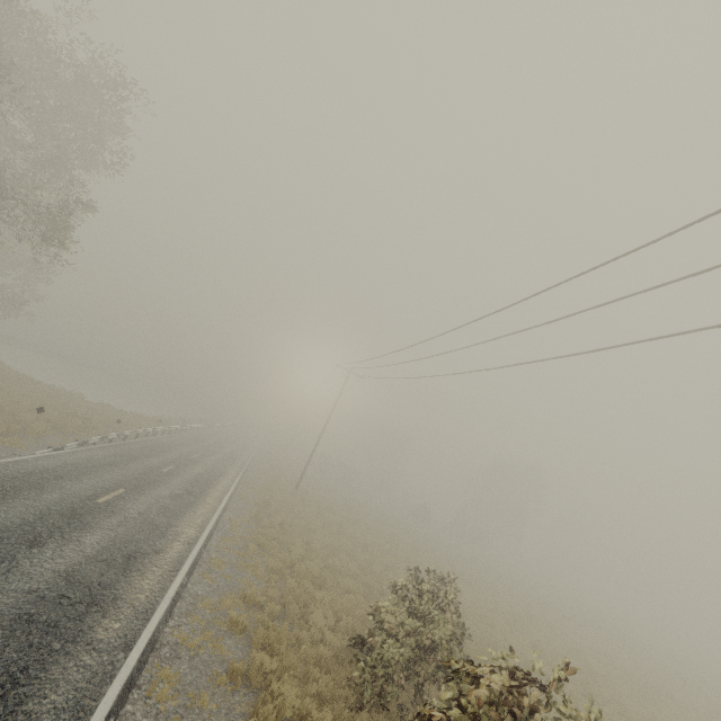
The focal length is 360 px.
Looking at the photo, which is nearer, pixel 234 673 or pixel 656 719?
pixel 234 673

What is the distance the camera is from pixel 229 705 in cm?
673

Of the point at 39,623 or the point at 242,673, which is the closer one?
the point at 39,623

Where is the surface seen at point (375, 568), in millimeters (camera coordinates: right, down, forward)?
(798, 10910, 18922)

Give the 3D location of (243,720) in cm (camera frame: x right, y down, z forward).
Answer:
(-212, 654, 655)

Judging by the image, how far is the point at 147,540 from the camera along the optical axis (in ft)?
36.4

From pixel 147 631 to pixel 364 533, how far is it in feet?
65.6

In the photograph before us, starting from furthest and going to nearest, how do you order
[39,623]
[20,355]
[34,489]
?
1. [20,355]
2. [34,489]
3. [39,623]

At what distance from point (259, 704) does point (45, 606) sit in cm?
441

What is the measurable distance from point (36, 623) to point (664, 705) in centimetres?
2403

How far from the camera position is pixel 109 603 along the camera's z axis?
25.2 feet

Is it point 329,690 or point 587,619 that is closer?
point 329,690

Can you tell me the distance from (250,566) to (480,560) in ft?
107

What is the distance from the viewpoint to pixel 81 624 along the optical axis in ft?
22.3

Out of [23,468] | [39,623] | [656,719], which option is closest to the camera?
[39,623]

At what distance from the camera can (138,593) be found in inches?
333

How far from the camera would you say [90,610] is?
23.8ft

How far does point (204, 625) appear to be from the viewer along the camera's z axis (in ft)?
27.7

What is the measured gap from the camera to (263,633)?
8.57 m
